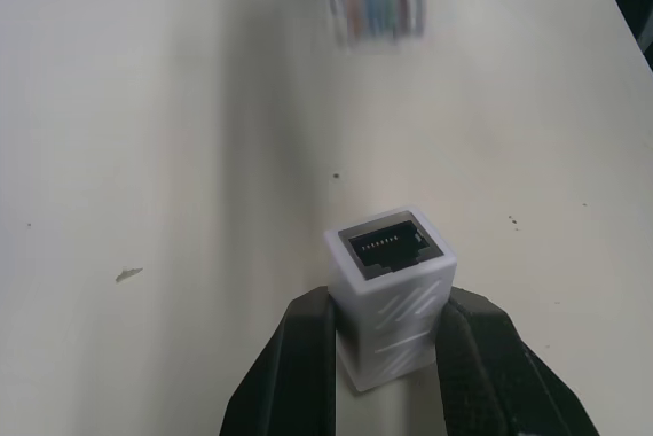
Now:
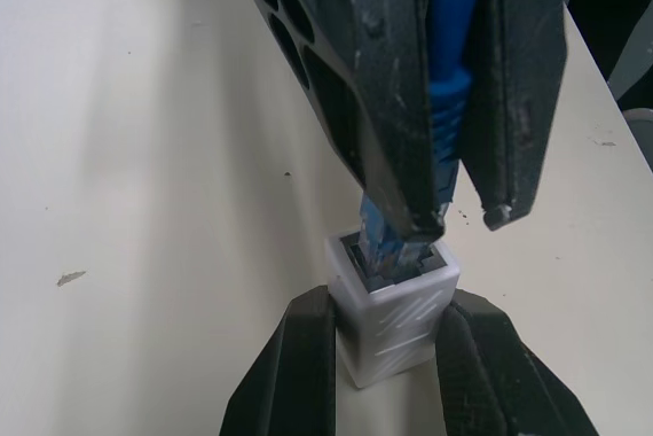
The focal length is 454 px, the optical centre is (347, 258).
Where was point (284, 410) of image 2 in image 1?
on the gripper
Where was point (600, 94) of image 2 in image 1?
out of view
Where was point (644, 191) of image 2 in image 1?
out of view
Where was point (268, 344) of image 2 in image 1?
on the gripper
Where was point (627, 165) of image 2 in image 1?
out of view
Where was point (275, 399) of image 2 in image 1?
on the gripper
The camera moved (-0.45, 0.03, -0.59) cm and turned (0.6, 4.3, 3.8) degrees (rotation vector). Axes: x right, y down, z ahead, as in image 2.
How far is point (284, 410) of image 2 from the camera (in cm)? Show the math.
In image 1: it moves with the camera, so can't triangulate
Depth ≈ 6.3 cm
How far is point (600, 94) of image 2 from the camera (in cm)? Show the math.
In image 1: out of view, so can't triangulate
Depth ≈ 16.5 cm
